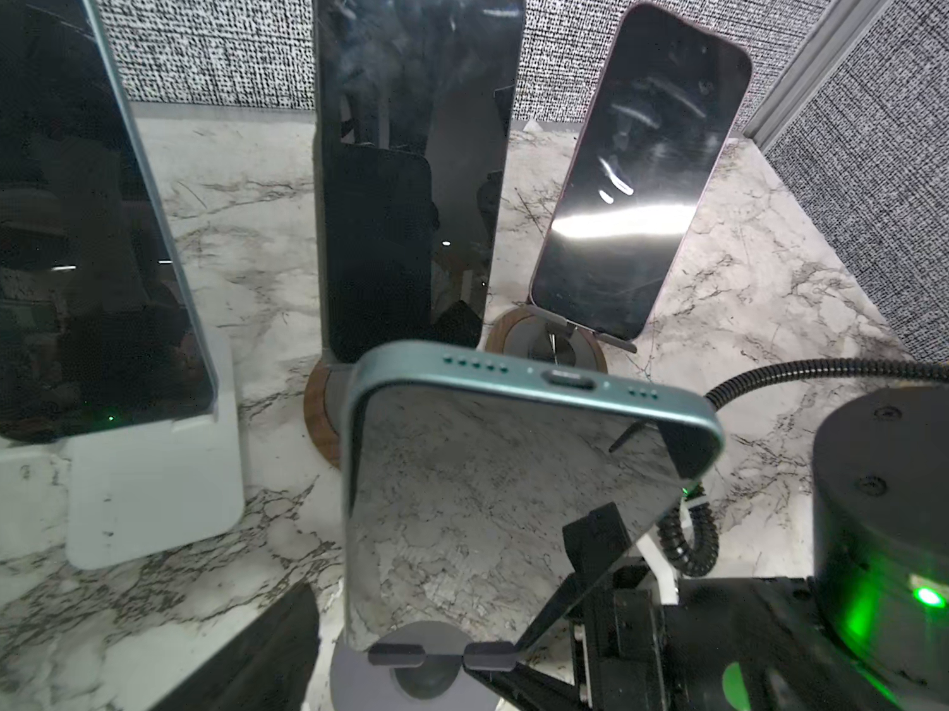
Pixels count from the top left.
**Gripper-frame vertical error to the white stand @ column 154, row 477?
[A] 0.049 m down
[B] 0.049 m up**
[A] 0.049 m down

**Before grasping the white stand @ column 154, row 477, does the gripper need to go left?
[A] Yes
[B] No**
[A] Yes

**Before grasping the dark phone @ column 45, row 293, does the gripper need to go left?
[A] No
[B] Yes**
[B] Yes

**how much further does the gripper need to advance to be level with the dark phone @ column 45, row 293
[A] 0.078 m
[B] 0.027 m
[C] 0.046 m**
[A] 0.078 m

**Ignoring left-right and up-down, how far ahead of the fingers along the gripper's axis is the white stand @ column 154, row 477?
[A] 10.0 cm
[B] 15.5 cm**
[A] 10.0 cm

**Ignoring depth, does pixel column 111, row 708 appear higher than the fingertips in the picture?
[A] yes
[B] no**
[B] no

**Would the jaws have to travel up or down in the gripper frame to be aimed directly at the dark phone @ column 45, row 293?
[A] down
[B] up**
[B] up

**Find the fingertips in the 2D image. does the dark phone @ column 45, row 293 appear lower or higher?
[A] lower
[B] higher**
[B] higher

